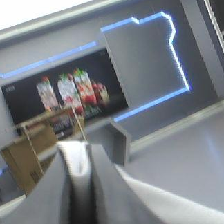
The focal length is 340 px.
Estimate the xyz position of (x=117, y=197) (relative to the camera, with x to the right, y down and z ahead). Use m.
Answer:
(0.001, 0.020, 0.085)

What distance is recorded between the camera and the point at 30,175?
4.389m

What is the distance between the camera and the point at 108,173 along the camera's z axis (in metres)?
0.096

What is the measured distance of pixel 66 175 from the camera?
9.4 centimetres

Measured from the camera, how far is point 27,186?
4387 mm

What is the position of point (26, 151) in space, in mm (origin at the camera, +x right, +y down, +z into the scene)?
(-1098, 513, 4393)

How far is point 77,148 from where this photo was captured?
0.112 metres

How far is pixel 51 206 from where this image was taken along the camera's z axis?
79 millimetres

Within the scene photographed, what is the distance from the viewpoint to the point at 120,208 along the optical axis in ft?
0.262

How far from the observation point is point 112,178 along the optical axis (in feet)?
0.307
